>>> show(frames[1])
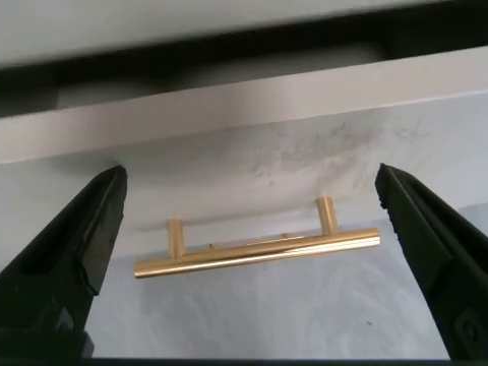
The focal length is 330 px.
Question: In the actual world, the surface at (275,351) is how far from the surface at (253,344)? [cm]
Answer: ~4.2 cm.

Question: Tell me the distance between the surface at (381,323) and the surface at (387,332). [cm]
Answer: ~1.8 cm.

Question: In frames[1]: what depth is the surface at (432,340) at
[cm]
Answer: ~58.5 cm.

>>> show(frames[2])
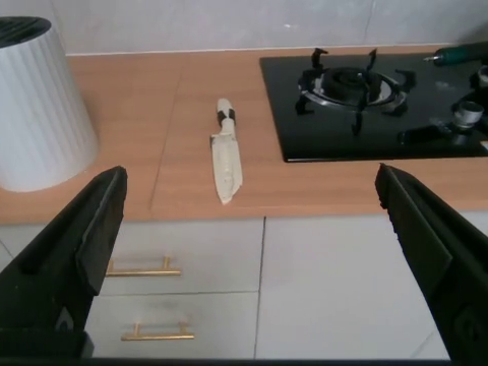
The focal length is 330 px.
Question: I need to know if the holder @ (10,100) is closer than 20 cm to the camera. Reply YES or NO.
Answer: NO.

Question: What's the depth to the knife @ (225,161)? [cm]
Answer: ~48.0 cm.

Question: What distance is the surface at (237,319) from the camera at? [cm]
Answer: ~67.2 cm.

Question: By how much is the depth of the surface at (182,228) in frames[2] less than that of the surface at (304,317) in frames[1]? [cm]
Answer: 12.3 cm.

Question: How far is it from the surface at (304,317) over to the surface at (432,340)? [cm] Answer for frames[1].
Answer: ~22.4 cm.

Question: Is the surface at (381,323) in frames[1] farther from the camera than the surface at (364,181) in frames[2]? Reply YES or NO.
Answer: YES.

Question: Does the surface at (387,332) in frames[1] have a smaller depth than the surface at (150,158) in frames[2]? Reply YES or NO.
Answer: NO.

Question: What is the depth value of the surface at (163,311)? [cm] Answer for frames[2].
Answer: ~63.6 cm.

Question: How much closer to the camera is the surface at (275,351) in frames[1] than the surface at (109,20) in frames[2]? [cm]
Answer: 20.7 cm.

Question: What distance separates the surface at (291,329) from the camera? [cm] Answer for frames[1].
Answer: ~58.6 cm.

